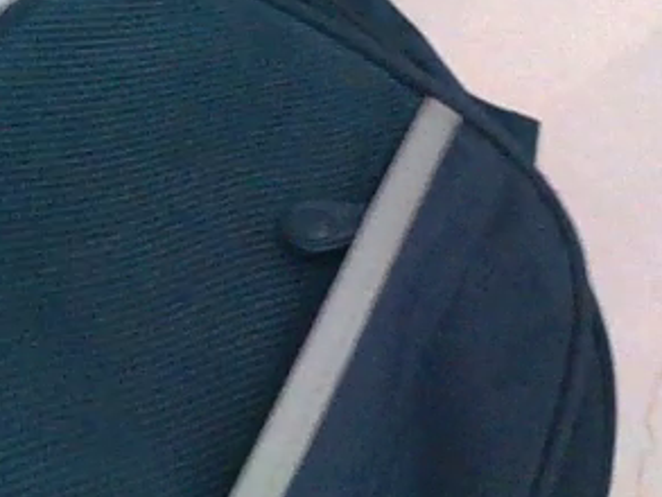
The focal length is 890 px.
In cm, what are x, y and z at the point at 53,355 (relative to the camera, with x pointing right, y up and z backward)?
(-5.4, -2.1, -17.9)

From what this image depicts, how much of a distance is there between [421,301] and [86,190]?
3.10 inches

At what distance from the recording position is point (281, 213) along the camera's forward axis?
0.693 feet

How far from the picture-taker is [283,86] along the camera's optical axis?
22.5cm

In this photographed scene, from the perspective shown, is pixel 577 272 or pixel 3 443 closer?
pixel 3 443

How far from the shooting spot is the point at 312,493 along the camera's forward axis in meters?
0.19

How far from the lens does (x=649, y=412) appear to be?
0.37 metres

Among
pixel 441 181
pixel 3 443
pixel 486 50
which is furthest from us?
pixel 486 50

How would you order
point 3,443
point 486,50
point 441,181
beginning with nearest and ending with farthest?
point 3,443 → point 441,181 → point 486,50

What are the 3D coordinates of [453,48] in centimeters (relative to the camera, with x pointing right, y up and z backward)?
(5.3, 8.5, -38.2)

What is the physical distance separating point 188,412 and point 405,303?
0.185ft

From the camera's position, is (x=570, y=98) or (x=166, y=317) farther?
(x=570, y=98)

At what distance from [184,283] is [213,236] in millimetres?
14

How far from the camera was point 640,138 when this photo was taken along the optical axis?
42.7 centimetres

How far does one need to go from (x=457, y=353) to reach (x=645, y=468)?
0.20 m

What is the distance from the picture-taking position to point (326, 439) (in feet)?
0.63

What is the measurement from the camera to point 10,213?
0.19 meters

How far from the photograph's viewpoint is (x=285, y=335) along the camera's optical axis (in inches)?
7.89

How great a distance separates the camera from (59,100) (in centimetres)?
19.9

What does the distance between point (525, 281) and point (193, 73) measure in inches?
3.71

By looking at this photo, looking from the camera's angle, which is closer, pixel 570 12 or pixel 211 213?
pixel 211 213

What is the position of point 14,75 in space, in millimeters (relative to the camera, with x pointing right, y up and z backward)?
(-67, 36, -197)

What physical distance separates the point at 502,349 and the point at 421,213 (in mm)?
39
